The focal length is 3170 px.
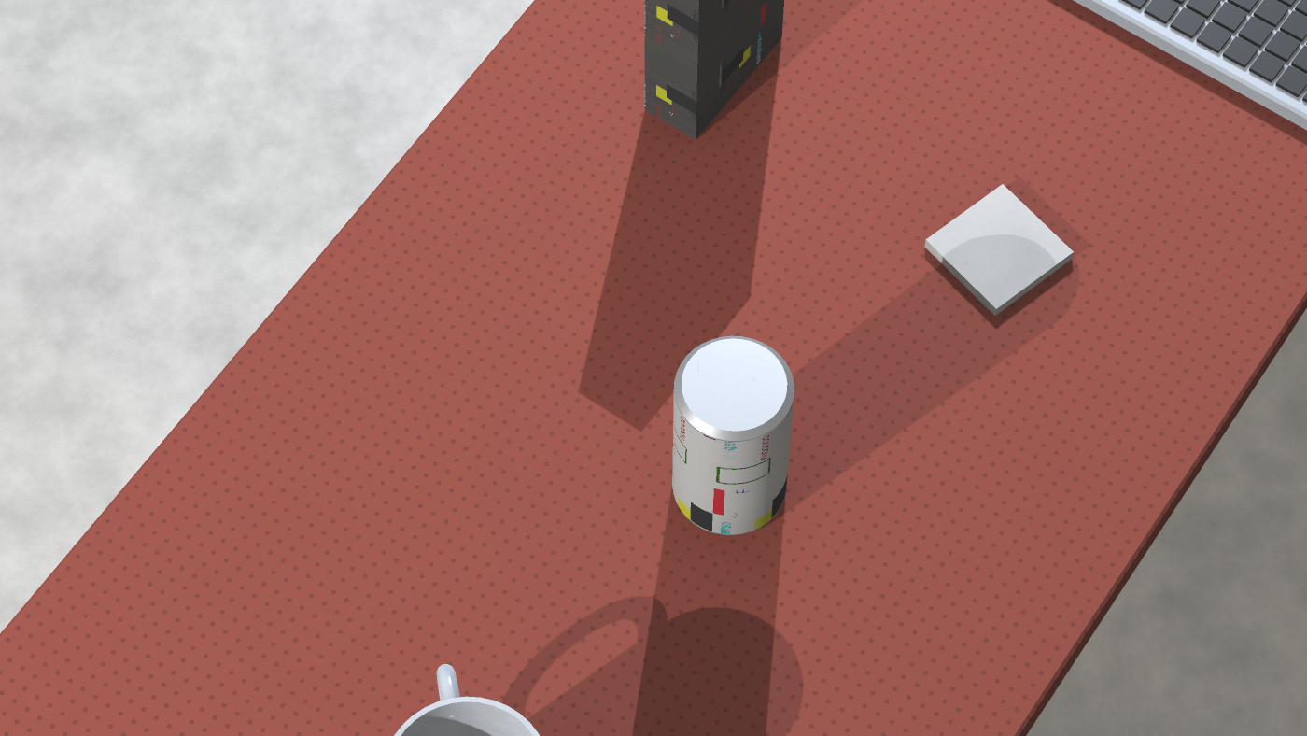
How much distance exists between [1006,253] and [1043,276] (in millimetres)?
26

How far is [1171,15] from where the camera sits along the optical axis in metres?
1.987

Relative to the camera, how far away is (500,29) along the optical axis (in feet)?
9.227

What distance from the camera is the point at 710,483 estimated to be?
1.770 metres

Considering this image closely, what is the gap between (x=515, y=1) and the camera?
282.8 cm

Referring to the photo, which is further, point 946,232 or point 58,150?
point 58,150

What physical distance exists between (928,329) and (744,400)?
20.4cm

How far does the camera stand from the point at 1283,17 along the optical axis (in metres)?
1.990

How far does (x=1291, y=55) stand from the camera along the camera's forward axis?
6.481 ft

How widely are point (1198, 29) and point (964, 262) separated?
22.6 centimetres

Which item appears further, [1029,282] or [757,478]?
[1029,282]

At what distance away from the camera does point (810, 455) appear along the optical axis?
6.076 ft

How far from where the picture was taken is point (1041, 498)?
72.38 inches

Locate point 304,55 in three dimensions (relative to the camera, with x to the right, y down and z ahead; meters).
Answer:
(-0.307, -0.275, 2.798)

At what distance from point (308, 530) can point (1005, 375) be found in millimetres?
420

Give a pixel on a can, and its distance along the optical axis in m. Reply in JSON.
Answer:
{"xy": [731, 434], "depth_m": 1.722}

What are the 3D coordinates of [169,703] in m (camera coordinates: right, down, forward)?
(-0.270, 0.188, 1.773)
